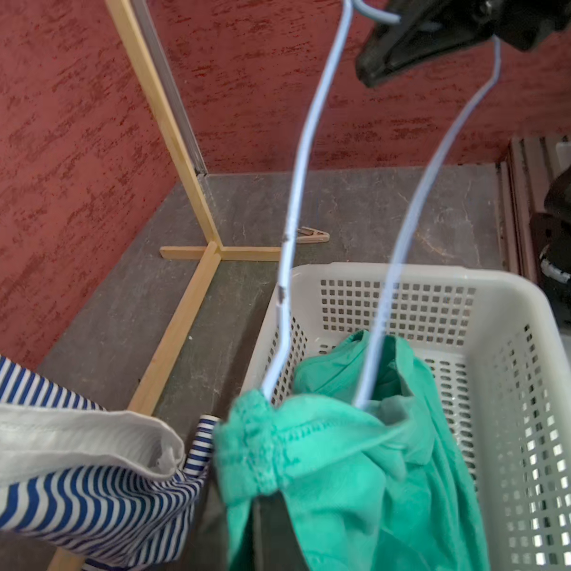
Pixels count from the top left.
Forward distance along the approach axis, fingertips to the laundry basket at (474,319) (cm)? 23.8
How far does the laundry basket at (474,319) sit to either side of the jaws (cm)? 26.3 to the right
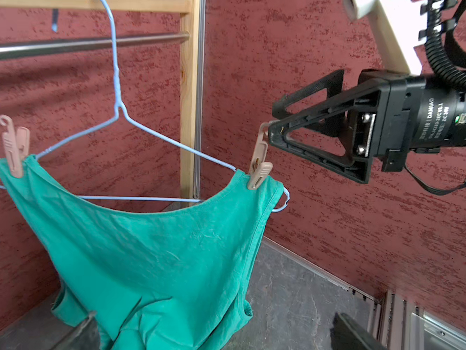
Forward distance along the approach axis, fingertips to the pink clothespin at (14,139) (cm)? 20.7
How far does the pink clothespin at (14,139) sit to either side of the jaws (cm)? 23.3 to the left
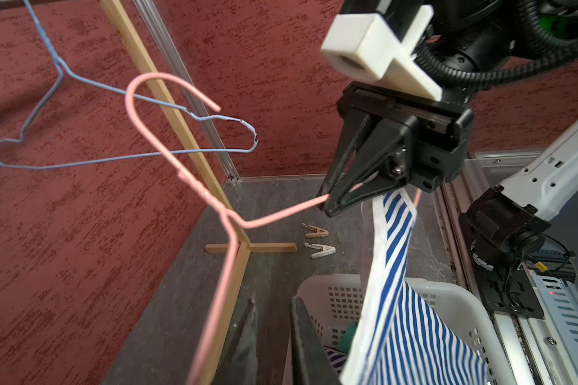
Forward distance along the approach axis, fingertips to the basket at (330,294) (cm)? 21.5
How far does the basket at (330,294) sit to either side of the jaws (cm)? 9.9 to the right
